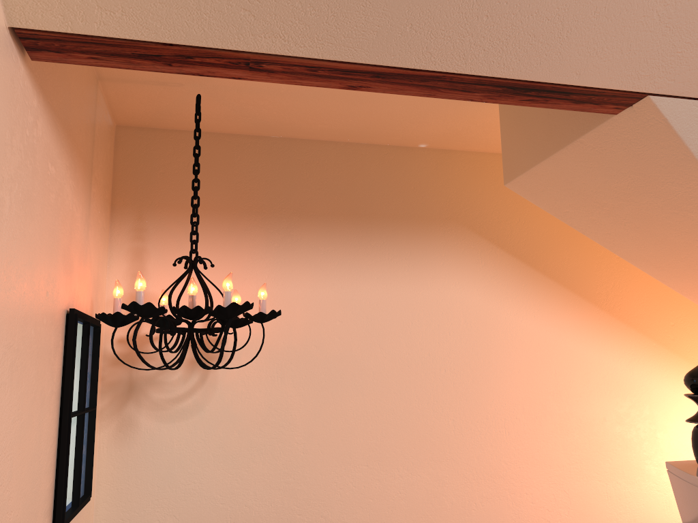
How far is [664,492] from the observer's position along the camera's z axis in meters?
2.89

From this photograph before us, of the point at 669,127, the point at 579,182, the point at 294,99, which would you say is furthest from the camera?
the point at 294,99

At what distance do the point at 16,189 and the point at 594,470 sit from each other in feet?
8.64

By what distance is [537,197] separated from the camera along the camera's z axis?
229cm

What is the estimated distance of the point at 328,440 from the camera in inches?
101

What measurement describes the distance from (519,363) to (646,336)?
28.0 inches

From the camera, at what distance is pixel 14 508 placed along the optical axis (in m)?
1.37

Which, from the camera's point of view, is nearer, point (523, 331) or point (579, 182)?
point (579, 182)

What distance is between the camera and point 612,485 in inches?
112

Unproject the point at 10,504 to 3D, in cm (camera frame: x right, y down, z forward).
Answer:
(-75, 49, 134)

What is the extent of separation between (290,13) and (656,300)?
2.50 meters

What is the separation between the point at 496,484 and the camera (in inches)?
107

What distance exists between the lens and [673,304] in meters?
3.05

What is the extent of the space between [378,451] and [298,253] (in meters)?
0.93

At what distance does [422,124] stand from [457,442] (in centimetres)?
141

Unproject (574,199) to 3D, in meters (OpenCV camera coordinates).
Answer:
(0.81, -0.31, 2.18)

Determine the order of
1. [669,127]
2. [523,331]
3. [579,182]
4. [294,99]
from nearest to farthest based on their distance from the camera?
[669,127]
[579,182]
[294,99]
[523,331]

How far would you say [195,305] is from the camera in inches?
82.5

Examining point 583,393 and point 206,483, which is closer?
point 206,483

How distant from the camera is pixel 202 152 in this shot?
2.66 meters

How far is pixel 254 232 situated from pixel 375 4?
4.79 ft

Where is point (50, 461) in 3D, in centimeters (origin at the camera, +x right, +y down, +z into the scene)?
(-83, 49, 167)

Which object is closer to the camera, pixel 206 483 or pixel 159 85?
pixel 159 85
